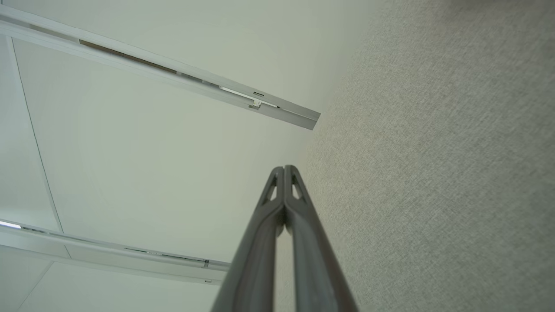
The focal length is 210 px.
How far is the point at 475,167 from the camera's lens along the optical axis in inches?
5.61

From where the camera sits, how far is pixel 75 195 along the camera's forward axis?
0.963 meters

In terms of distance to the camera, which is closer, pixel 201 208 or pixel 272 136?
pixel 272 136

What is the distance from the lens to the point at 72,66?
0.658 m

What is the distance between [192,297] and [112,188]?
0.745 m

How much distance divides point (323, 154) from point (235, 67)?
47.5cm

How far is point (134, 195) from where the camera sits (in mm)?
973

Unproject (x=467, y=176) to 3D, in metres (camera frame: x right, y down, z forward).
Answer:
(0.133, 0.015, 0.147)

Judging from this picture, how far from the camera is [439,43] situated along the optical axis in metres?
0.197

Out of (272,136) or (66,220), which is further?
(66,220)

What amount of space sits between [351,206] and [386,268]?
7.7 centimetres

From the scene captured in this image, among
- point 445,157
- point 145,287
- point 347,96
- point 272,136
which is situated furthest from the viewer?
point 145,287

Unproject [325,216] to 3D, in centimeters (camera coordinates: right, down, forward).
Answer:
(6.7, 8.5, 29.9)

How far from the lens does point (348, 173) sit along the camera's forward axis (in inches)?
10.76

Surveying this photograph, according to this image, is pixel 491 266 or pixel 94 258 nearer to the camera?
pixel 491 266

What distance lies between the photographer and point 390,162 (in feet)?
0.702

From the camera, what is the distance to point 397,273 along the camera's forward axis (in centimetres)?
17.7

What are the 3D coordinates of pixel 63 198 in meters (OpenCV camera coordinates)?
(-1.016, 0.209, 0.976)

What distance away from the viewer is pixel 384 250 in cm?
19.3

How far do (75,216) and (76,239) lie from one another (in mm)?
212

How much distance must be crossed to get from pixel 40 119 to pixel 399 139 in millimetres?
1144

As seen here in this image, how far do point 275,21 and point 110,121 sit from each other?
0.681 metres

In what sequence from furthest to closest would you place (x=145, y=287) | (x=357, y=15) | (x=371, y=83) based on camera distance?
(x=145, y=287)
(x=357, y=15)
(x=371, y=83)
